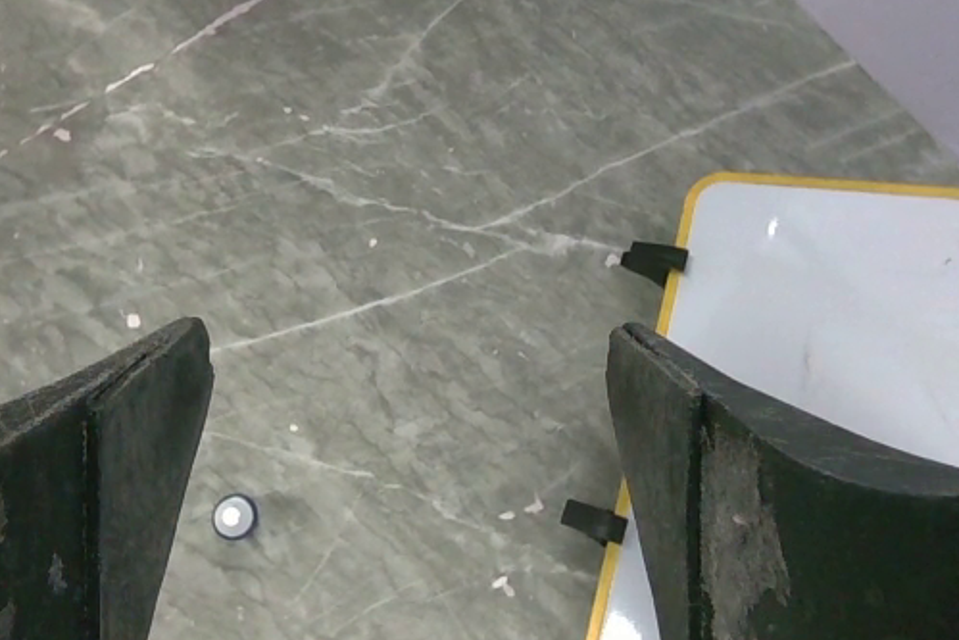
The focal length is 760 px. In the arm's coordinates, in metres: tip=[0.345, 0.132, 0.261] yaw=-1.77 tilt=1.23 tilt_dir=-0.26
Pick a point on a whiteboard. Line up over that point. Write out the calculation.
Whiteboard: at (873, 306)
Where the gripper would land: (340, 440)
Error right in the picture ≈ 0.254 m
Error up in the picture ≈ 0.061 m
Picture right, in the arm's axes = (cos(yaw), sin(yaw)) = (cos(-1.77), sin(-1.77)) = (-0.198, -0.980)
Picture up, in the arm's axes = (-sin(yaw), cos(yaw)) = (0.980, -0.198)
Move = error right * picture right + error up * picture up = 0.254 * (-0.198, -0.980) + 0.061 * (0.980, -0.198) = (0.009, -0.261) m
New position = tip + move = (0.345, 0.132) + (0.009, -0.261) = (0.354, -0.129) m
Distance to move = sqrt(0.009^2 + (-0.261)^2) = 0.261 m
Lined up before moving (within 0.02 m)? 0.261 >= 0.02, so no
